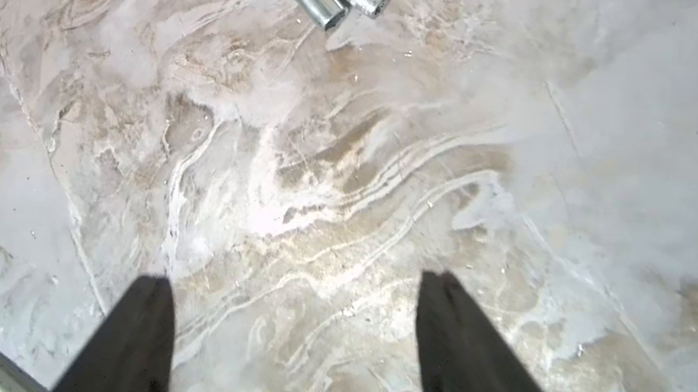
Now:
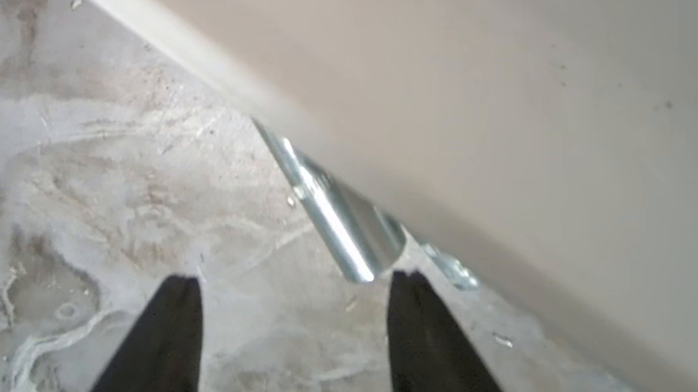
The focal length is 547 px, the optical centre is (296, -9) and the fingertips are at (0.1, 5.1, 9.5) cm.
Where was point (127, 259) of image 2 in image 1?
[225, 87]
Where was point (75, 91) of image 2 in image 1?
[193, 4]
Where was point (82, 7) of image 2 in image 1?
out of view
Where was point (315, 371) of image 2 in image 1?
[325, 113]
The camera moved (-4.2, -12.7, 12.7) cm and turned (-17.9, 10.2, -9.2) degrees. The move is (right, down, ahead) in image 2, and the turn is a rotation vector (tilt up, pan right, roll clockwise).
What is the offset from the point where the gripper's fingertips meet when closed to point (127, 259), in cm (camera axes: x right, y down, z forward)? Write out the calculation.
In image 1: (225, 87)
Lens distortion: small
With the camera's turn undone = (225, 87) rotated by (17.9, -10.2, 9.2) degrees = (121, -106)
Parallax in y = -106 - 259 = -365 px
Pixels from centre = -106 - (-9) = -97 px
Depth = (focal length · move down - pixels from centre · move ahead) / parallax = (547 · (-12.7) - (-97) · 12.7) / (-365) = (-6946.9 - (-1231.9)) / (-365) = -5715 / (-365) = 15.7 cm
Right of the camera ≈ -4.9 cm
Down from the camera ≈ 7.2 cm
Offset = (right, down, depth) - fingertips = (-4.9, 7.2, 15.7) - (0.1, 5.1, 9.5) = (-5.0, 2.1, 6.2) cm
Between the fingers? no
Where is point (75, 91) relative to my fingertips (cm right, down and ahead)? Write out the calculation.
In image 1: (193, 4)
Lens distortion: small
With the camera's turn undone = (193, 4) rotated by (17.9, -10.2, 9.2) degrees = (93, -203)
Parallax in y = -203 - 91 = -294 px
Pixels from centre = -203 - (-9) = -194 px
Depth = (focal length · move down - pixels from centre · move ahead) / parallax = (547 · (-12.7) - (-194) · 12.7) / (-294) = (-6946.9 - (-2463.8)) / (-294) = -4483.1 / (-294) = 15.2 cm
Right of the camera ≈ -6.2 cm
Down from the camera ≈ 2.6 cm
Offset = (right, down, depth) - fingertips = (-6.2, 2.6, 15.2) - (0.1, 5.1, 9.5) = (-6.3, -2.5, 5.7) cm
Between the fingers? no
